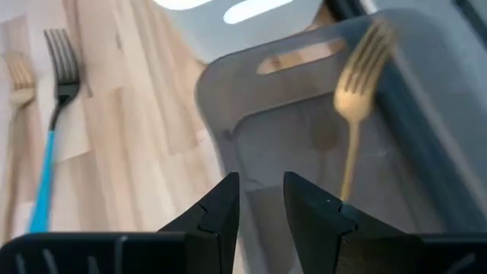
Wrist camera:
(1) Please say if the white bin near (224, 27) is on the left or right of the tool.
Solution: Left.
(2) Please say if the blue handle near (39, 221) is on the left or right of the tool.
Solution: Left.
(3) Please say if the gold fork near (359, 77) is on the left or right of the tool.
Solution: Right.
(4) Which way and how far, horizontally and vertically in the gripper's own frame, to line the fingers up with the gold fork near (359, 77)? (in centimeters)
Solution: 6.5 cm right and 3.7 cm up.
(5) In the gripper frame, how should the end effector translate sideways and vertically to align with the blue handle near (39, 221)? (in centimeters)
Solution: 18.7 cm left and 8.7 cm down.
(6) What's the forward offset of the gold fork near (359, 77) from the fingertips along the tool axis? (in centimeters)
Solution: 6.7 cm.
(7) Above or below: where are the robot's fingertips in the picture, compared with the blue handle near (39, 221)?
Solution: Above.
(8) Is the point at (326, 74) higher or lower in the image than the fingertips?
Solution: Higher.
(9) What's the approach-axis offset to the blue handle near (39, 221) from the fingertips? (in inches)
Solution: 3.1 in.
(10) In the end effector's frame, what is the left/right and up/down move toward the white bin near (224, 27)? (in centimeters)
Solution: 2.5 cm left and 6.9 cm up.
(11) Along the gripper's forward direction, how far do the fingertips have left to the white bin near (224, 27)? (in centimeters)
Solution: 10.6 cm.
